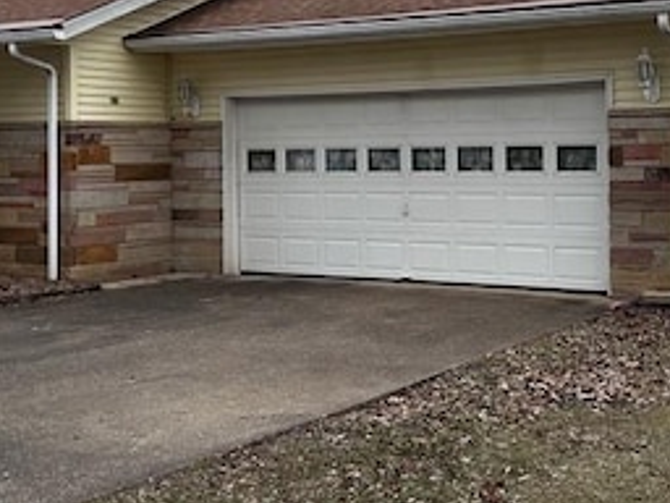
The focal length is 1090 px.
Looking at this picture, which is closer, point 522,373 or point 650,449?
point 650,449

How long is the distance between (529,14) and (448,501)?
6.14 m

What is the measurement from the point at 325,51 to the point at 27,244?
3.92 m

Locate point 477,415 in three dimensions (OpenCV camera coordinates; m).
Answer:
(0.82, 0.93, 6.29)

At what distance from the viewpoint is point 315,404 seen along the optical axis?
6.57m

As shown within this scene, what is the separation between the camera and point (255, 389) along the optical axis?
278 inches

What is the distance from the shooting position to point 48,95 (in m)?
12.0

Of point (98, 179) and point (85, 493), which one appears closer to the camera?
point (85, 493)

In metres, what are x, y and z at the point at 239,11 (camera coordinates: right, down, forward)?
(-1.10, -2.79, 12.63)

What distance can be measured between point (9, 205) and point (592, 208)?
647 centimetres

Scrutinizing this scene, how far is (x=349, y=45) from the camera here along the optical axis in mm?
11715

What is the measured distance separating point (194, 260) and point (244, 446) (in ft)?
25.0

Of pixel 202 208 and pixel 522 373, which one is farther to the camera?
pixel 202 208

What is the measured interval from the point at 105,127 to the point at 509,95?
14.9ft

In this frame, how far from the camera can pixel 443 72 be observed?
11.1 metres

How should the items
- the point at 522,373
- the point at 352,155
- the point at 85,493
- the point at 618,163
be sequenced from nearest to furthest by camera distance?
the point at 85,493 < the point at 522,373 < the point at 618,163 < the point at 352,155

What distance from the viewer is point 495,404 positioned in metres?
6.52

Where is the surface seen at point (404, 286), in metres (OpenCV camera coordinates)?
(0.74, 0.36, 11.53)

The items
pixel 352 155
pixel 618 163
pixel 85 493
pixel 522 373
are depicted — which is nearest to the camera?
pixel 85 493

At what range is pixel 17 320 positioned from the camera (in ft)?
33.0

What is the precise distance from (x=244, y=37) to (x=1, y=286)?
3.63 meters

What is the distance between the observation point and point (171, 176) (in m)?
13.2

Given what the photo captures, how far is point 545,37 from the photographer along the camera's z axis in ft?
34.1
